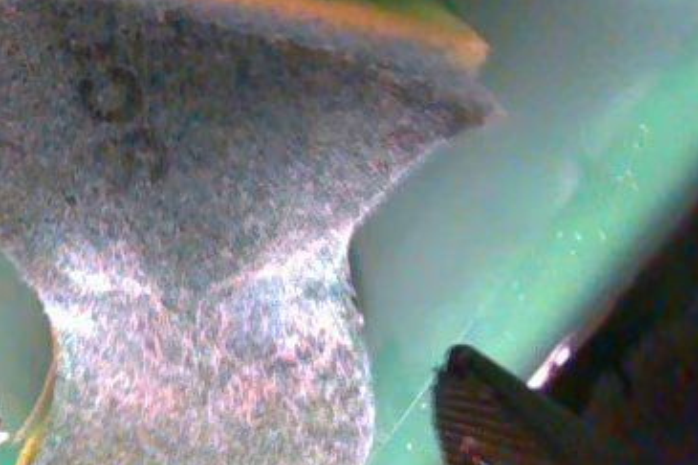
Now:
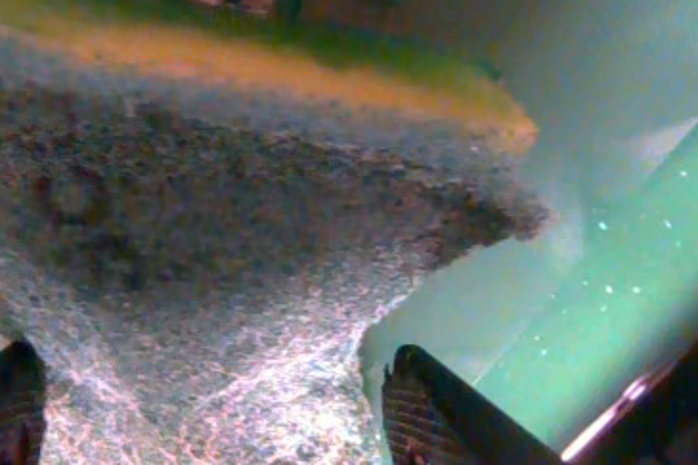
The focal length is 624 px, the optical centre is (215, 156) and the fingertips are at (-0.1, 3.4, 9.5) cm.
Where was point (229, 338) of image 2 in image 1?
[237, 224]
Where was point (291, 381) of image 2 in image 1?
[288, 280]
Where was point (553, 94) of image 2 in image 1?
[516, 42]
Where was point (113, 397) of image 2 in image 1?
[137, 291]
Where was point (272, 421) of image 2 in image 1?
[273, 320]
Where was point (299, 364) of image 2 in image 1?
[295, 262]
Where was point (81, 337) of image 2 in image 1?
[110, 232]
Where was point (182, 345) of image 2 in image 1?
[198, 229]
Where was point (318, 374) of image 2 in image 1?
[311, 274]
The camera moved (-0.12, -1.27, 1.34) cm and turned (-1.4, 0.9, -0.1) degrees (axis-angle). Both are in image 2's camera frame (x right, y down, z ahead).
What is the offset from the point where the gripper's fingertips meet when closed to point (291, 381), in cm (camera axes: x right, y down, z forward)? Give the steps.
In image 1: (288, 280)
Lens distortion: small
Corrected for the turn = (288, 280) rotated by (1.4, -0.9, 0.1) degrees = (278, 264)
Parallax in y = 264 - 381 = -117 px
Pixels from centre = 264 - 156 = 108 px
Depth = (focal length · move down - pixels from centre · move ahead) / parallax = (624 · (-1.27) - 108 · 1.34) / (-117) = (-792.48 - 144.72) / (-117) = -937.2 / (-117) = 8.0 cm
Right of the camera = (x - centre x) · depth / focal length = (291 - 215) · 8.0 / 624 = 1.0 cm
Down from the camera = (y - centre y) · depth / focal length = (381 - 156) · 8.0 / 624 = 2.9 cm
Offset = (right, down, depth) - fingertips = (1.0, 2.9, 8.0) - (-0.1, 3.4, 9.5) = (1.1, -0.5, -1.5) cm
Between the fingers? maybe
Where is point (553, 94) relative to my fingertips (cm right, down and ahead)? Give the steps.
In image 1: (516, 42)
Lens distortion: small
Corrected for the turn = (516, 42) rotated by (1.4, -0.9, 0.1) degrees = (506, 28)
Parallax in y = 28 - 94 = -66 px
Pixels from centre = 28 - 156 = -128 px
Depth = (focal length · move down - pixels from centre · move ahead) / parallax = (624 · (-1.27) - (-128) · 1.34) / (-66) = (-792.48 - (-171.52)) / (-66) = -620.96 / (-66) = 9.4 cm
Right of the camera = (x - centre x) · depth / focal length = (553 - 215) · 9.4 / 624 = 5.1 cm
Down from the camera = (y - centre y) · depth / focal length = (94 - 156) · 9.4 / 624 = -0.9 cm
Offset = (right, down, depth) - fingertips = (5.1, -0.9, 9.4) - (-0.1, 3.4, 9.5) = (5.2, -4.3, -0.1) cm
Between the fingers? no
